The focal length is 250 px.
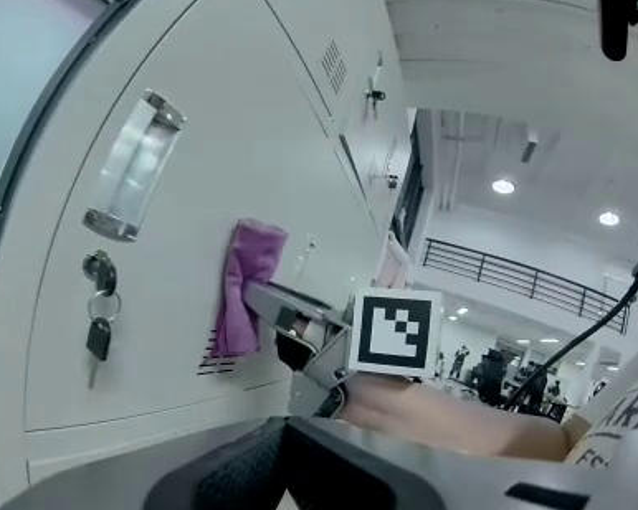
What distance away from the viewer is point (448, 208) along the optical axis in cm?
655.3

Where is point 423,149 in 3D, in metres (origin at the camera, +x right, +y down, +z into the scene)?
(2.342, -2.383, 5.395)

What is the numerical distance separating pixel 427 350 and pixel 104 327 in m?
0.225

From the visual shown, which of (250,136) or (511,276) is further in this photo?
(511,276)

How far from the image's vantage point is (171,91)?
0.528ft

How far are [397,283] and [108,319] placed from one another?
1754 millimetres

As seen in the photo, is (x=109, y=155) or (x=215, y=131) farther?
(x=215, y=131)

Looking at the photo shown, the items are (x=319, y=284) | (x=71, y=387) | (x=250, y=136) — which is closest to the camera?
(x=71, y=387)

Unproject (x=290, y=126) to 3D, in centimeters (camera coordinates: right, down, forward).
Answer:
(-3.3, -16.3, 30.3)

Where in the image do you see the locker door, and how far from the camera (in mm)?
(200, 190), 210 mm

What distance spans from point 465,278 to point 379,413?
22.620ft

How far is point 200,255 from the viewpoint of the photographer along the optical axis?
0.224m

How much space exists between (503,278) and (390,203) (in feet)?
21.741

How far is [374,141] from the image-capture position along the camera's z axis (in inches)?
23.24

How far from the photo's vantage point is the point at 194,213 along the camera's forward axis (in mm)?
208

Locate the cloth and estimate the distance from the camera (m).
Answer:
(238, 325), 0.237 m

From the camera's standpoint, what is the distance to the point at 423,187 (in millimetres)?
6419

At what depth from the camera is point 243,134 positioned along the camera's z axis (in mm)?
240

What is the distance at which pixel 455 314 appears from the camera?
249.05 inches
